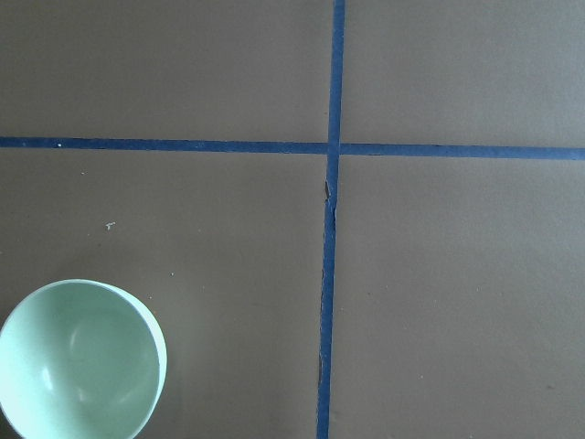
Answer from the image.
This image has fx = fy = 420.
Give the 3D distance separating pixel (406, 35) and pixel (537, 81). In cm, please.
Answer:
Roughly 11.9 cm
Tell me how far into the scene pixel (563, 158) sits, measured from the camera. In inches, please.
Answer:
Roughly 14.0 in
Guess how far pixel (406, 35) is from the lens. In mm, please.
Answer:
Roughly 372 mm
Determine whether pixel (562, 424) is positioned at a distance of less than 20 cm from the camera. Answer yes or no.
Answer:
No
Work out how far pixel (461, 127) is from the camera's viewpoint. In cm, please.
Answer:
Roughly 36.4 cm
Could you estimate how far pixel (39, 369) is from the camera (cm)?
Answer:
Roughly 35.1 cm
